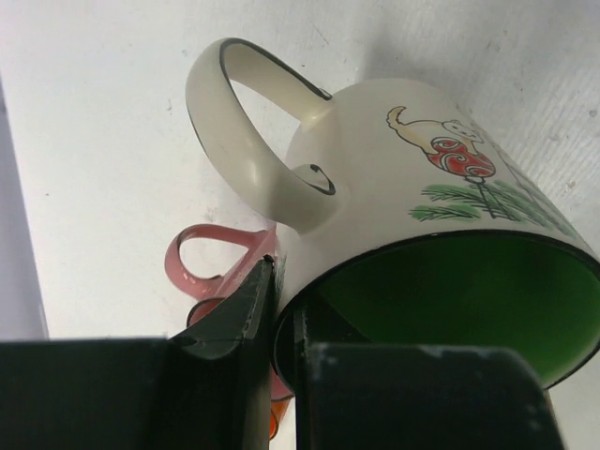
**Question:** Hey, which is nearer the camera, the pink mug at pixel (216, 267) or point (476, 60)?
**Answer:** point (476, 60)

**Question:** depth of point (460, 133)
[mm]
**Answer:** 121 millimeters

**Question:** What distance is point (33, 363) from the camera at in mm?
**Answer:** 33 millimeters

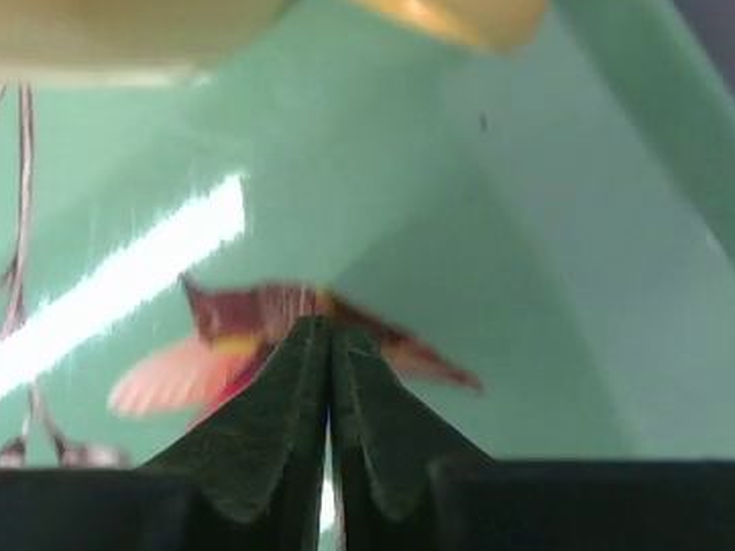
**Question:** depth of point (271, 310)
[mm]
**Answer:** 155 millimeters

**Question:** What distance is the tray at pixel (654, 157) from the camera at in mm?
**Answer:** 147 millimeters

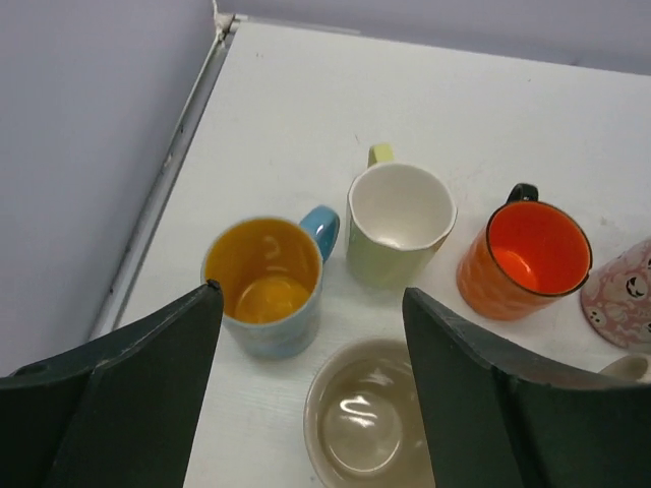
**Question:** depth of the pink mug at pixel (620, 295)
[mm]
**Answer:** 341 millimeters

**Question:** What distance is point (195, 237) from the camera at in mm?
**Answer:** 417 millimeters

